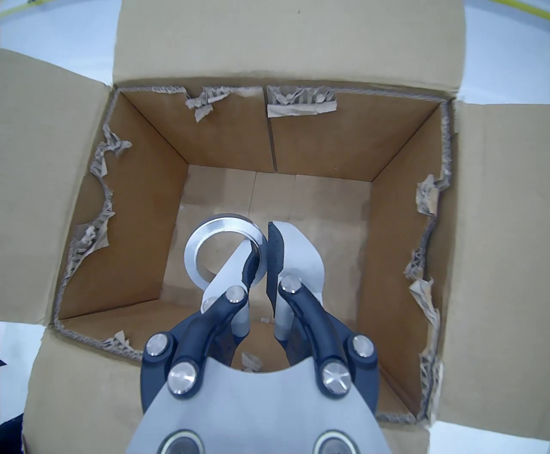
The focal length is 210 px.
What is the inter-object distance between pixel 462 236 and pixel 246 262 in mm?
136

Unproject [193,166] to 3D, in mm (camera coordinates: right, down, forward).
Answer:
(-128, -101, 338)

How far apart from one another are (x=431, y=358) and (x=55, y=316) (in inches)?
11.28

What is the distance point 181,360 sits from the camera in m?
0.06

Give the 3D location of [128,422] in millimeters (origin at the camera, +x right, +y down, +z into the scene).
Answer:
(-93, 124, 127)

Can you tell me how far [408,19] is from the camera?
0.467 ft

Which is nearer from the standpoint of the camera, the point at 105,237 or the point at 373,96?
the point at 373,96

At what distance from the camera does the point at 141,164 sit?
239 millimetres

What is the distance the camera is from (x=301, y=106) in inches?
6.89

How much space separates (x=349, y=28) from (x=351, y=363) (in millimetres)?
217

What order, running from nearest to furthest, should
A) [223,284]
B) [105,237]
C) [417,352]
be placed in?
[223,284]
[417,352]
[105,237]

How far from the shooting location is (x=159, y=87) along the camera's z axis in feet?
0.61

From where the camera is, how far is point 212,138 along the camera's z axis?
0.25 meters

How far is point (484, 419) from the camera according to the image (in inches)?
4.25

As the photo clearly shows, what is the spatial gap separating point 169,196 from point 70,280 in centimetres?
15.5

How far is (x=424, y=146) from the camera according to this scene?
0.543 ft

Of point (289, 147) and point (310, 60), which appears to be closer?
point (310, 60)
